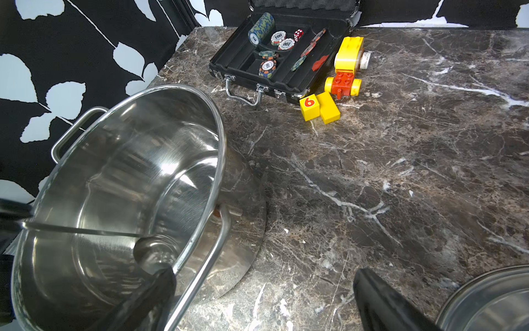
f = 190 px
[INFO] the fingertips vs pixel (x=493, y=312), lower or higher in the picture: higher
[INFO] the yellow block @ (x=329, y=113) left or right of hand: right
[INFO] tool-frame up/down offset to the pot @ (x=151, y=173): down by 0.065 metres
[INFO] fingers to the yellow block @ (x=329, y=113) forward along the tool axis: 0.281 metres
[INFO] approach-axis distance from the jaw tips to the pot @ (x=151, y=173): 0.232 metres
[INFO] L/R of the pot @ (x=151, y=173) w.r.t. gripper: left
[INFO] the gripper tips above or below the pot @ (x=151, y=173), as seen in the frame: below
